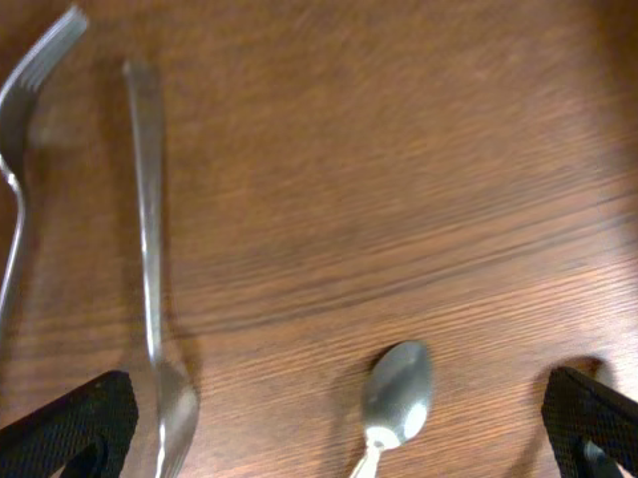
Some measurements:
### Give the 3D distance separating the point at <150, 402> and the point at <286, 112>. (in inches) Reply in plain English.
They're about 5.5in apart.

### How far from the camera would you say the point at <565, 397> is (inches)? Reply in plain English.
Somewhere near 3.3in.

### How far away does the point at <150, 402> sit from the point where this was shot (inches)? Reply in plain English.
It's roughly 7.7in from the lens.

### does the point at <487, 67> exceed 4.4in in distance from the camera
yes

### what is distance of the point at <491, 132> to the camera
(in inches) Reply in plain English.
About 7.0in.

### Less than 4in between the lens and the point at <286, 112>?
no

